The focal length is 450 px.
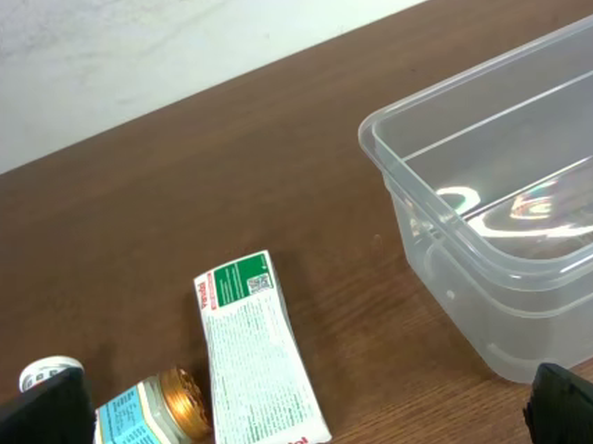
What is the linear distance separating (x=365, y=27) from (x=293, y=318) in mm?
452

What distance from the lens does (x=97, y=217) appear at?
1.413 ft

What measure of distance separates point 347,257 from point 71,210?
30.3cm

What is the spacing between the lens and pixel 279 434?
0.200 m

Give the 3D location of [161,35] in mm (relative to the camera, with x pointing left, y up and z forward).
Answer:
(156, 217, 534)

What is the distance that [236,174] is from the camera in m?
0.417

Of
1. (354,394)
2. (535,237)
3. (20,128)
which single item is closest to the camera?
(354,394)

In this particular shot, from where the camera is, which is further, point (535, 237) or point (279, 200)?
point (279, 200)

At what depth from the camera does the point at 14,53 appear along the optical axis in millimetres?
505

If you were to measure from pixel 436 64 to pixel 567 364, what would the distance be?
1.141 feet

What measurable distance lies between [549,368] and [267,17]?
55.1 cm

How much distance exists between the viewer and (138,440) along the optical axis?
0.207 metres

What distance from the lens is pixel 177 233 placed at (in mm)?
376

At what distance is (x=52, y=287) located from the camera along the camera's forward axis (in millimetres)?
371

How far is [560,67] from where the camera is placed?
248 mm

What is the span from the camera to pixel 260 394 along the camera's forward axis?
21.4 cm

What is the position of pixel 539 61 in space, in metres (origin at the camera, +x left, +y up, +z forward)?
(-0.133, 0.088, 0.242)

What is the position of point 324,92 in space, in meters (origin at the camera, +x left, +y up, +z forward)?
(-0.030, 0.139, 0.487)

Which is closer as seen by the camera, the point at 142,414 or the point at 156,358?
the point at 142,414

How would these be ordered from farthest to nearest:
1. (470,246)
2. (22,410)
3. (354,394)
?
(354,394), (470,246), (22,410)

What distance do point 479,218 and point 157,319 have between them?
22.6 cm

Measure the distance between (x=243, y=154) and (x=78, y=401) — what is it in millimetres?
362

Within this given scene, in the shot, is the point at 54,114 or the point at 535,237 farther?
the point at 54,114
